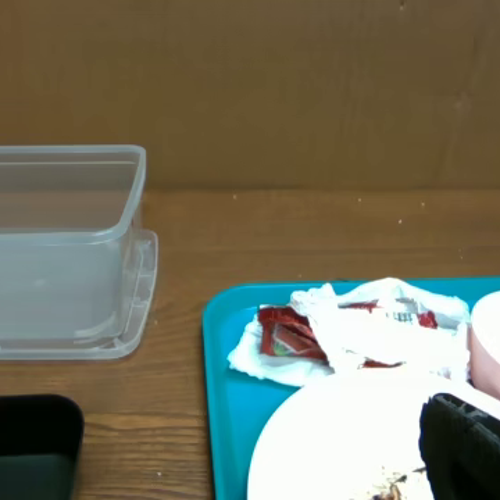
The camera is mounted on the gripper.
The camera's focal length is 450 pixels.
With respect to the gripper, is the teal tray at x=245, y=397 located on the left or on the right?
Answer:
right
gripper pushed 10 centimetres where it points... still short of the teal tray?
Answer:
yep
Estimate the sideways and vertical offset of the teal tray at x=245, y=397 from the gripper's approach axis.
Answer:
2.5 centimetres to the right; 14.9 centimetres down
